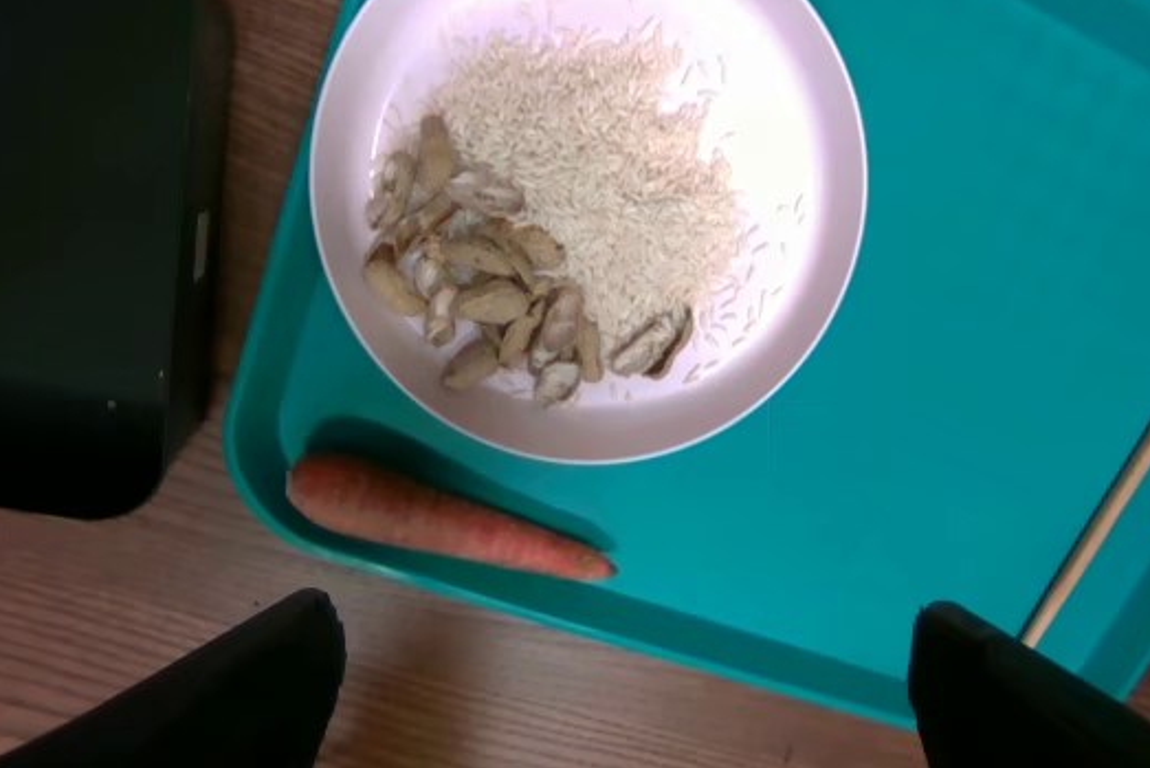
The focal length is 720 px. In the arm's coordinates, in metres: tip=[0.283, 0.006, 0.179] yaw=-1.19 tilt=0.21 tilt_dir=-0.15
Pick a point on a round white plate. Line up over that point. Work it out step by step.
Round white plate: pixel (766, 69)
Going straight down, the gripper lands at: (575, 343)
Offset right in the picture ≈ 0.067 m
Offset up in the picture ≈ 0.094 m
Picture right, in the arm's axes = (cos(yaw), sin(yaw)) = (cos(-1.19), sin(-1.19)) = (0.372, -0.928)
Picture up, in the arm's axes = (-sin(yaw), cos(yaw)) = (0.928, 0.372)
Move = offset right * picture right + offset up * picture up = 0.067 * (0.372, -0.928) + 0.094 * (0.928, 0.372) = (0.112, -0.027) m
Goal = tip + move = (0.283, 0.006) + (0.112, -0.027) = (0.395, -0.021) m
Length of the move = sqrt(0.112^2 + (-0.027)^2) = 0.115 m
Already lined up (within 0.02 m)? 0.115 >= 0.02, so no
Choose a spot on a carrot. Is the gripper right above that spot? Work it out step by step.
Carrot: pixel (355, 498)
Going straight down, the gripper lands at: (575, 343)
Offset right in the picture ≈ -0.079 m
Offset up in the picture ≈ -0.053 m
Picture right, in the arm's axes = (cos(yaw), sin(yaw)) = (cos(-1.19), sin(-1.19)) = (0.372, -0.928)
Picture up, in the arm's axes = (-sin(yaw), cos(yaw)) = (0.928, 0.372)
Move = offset right * picture right + offset up * picture up = -0.079 * (0.372, -0.928) + (-0.053) * (0.928, 0.372) = (-0.079, 0.054) m
Goal = tip + move = (0.283, 0.006) + (-0.079, 0.054) = (0.204, 0.060) m
Length of the move = sqrt((-0.079)^2 + 0.054^2) = 0.096 m
Lined up (within 0.02 m)? 0.096 >= 0.02, so no
